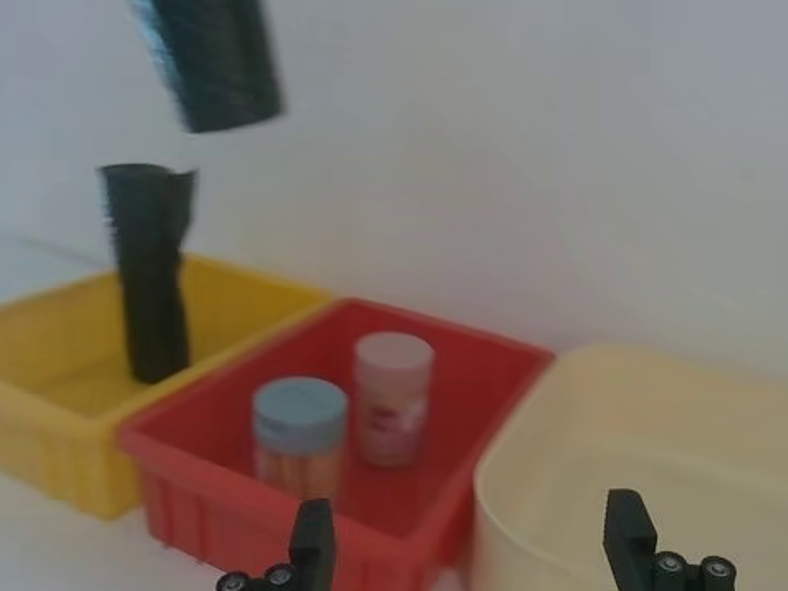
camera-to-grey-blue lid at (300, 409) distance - 0.331 m
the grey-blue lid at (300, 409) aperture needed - 0.046 m
